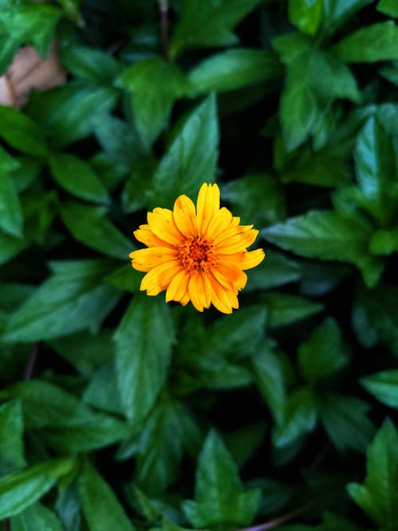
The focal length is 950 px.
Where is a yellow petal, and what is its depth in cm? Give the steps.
Position in the image: (207, 206)
Edge pixels: (200, 235), (211, 185)
Size in pixels = sqrt((211 - 200)^2 + (235 - 185)^2) = 51 px
Real size ≈ 1.1 cm
Distance from the camera = focal length * real size / size in pixels = 950 * 1.1 / 51 = 20.5 cm
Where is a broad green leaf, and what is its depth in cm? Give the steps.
Position in the image: (143, 353)
Edge pixels: (135, 421), (150, 297)
Size in pixels = sqrt((150 - 135)^2 + (421 - 297)^2) = 125 px
Real size ≈ 3.1 cm
Distance from the camera = focal length * real size / size in pixels = 950 * 3.1 / 125 = 23.6 cm
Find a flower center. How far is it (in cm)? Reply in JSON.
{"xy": [196, 255], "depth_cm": 20.4}
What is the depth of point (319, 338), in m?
0.27
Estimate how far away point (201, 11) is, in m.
0.25
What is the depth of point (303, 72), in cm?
23.8
